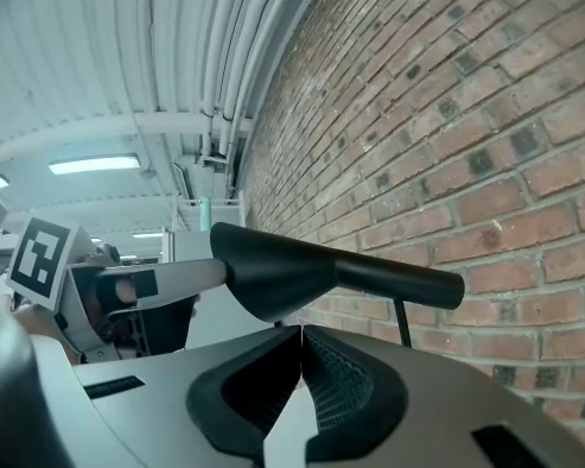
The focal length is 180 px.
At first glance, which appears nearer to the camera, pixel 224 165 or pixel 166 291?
pixel 166 291

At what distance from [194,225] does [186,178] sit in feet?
2.76

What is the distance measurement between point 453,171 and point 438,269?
0.17m

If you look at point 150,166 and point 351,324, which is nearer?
point 351,324

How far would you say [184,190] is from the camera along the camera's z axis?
2.29 m

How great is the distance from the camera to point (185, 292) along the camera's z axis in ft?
0.43

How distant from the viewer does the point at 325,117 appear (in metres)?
0.54

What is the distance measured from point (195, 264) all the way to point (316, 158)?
1.887 ft

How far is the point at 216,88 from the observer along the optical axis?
1.02 metres

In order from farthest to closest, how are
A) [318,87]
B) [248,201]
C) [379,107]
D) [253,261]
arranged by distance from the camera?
[248,201], [318,87], [379,107], [253,261]

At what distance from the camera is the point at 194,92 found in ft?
4.27

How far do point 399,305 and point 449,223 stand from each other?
0.19m

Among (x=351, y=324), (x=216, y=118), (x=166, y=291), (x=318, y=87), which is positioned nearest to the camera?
(x=166, y=291)

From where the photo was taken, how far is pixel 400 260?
333 mm

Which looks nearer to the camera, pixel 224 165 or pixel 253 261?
pixel 253 261

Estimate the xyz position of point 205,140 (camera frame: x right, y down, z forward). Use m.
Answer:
(-0.812, -0.858, 1.495)

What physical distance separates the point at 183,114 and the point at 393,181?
1.95m

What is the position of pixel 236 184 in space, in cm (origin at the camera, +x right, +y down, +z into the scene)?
(-76.4, -66.9, 237.6)

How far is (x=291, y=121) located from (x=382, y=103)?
546mm

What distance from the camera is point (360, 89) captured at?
1.278 ft

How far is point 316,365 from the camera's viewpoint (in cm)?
8.6

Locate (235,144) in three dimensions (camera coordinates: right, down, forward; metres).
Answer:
(-0.570, -0.878, 1.643)

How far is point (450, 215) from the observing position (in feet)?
0.78
